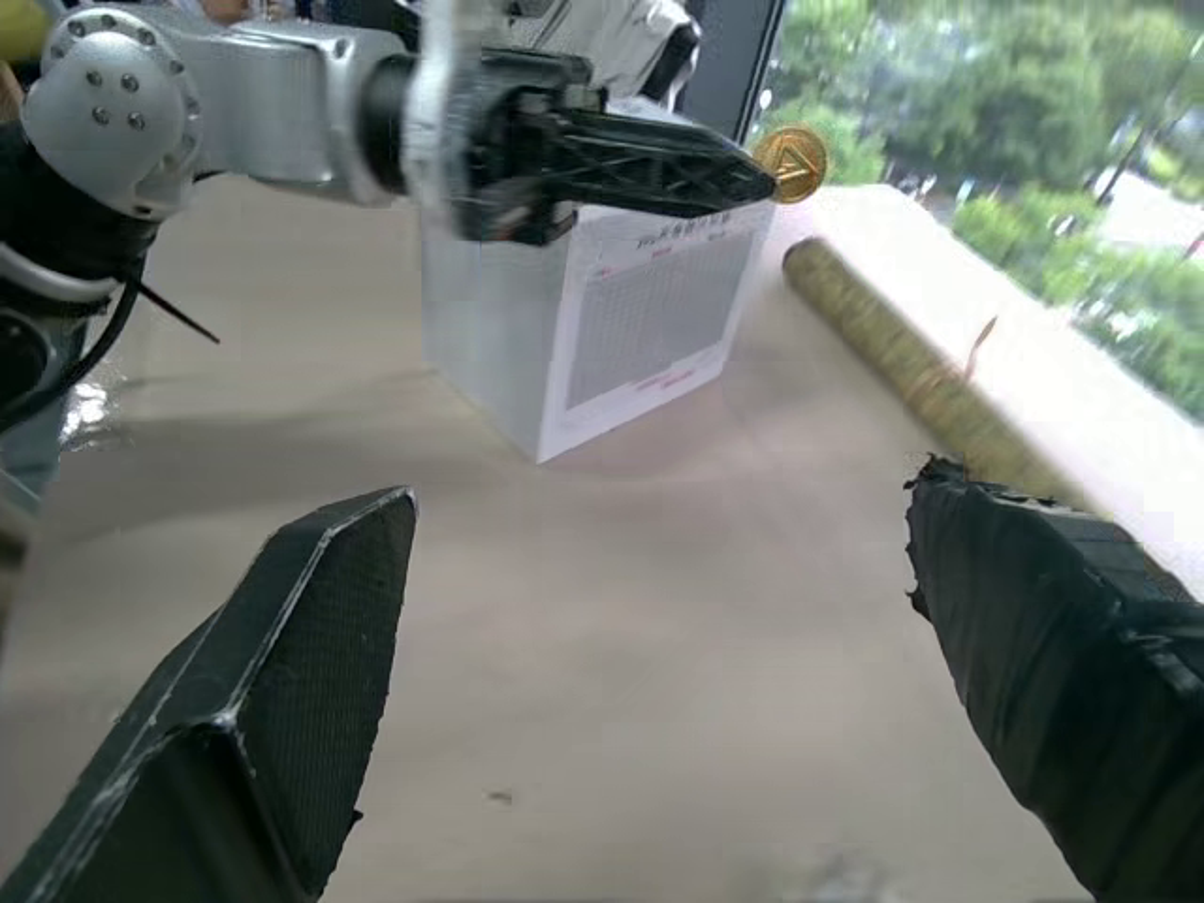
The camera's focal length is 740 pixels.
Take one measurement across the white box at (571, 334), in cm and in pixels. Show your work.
True span: about 19.0 cm
Endpoints: (423, 339), (734, 329)
Apparent span = sqrt((734 - 423)^2 + (339 - 329)^2) = 311 px
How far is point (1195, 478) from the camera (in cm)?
49.3
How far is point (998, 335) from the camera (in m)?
0.595
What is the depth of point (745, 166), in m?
0.247
